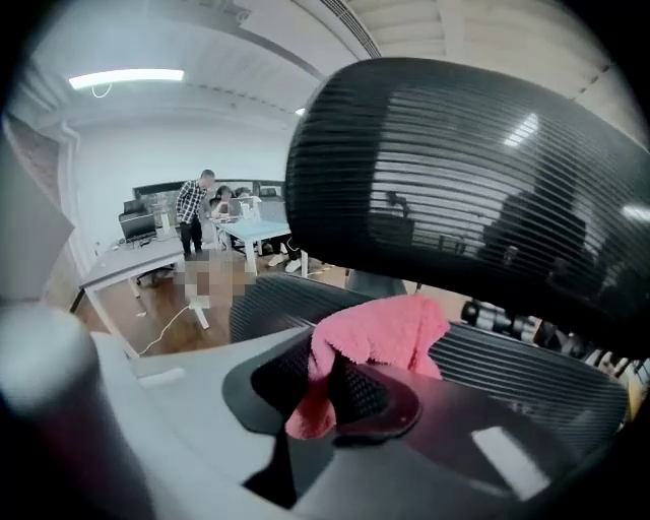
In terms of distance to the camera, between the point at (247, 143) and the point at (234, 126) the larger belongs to the point at (247, 143).
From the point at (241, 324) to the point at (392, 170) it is 0.20 m.
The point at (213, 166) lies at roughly 2.32 m from the camera.
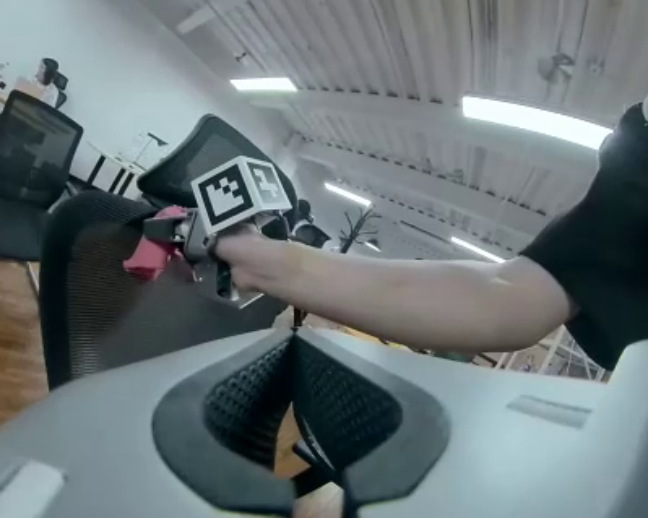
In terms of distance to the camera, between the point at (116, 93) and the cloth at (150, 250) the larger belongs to the point at (116, 93).
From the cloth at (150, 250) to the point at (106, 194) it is 0.10 m.
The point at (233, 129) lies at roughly 0.36 m from the camera.
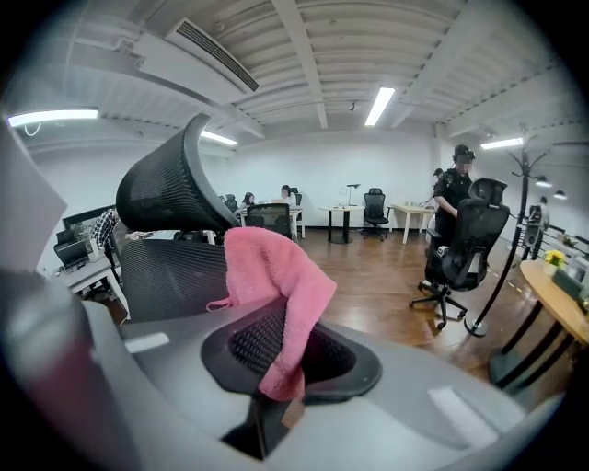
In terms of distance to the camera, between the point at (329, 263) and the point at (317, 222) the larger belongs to the point at (317, 222).
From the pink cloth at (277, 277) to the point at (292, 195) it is 3.24 m.
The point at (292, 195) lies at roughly 3.22 m from the camera.
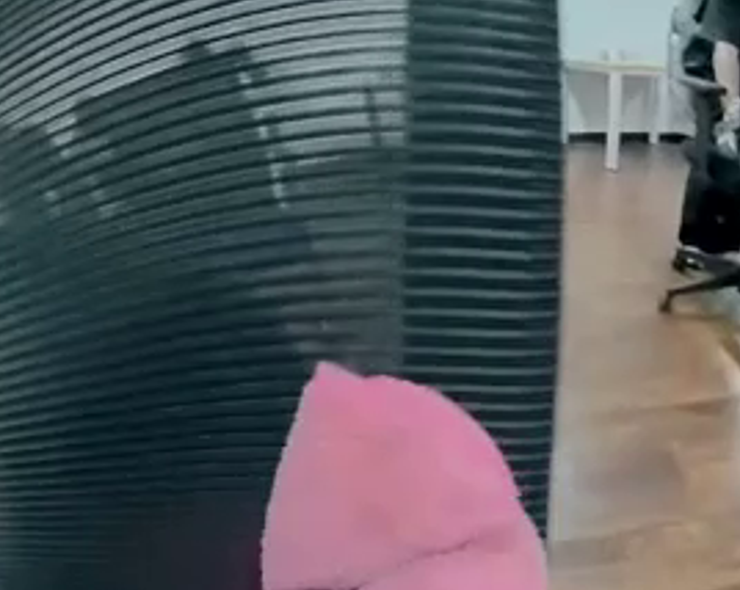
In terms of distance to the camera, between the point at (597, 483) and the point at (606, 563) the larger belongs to the point at (597, 483).
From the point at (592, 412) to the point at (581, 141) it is 3.32 m.
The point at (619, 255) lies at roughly 1.76 m from the camera.
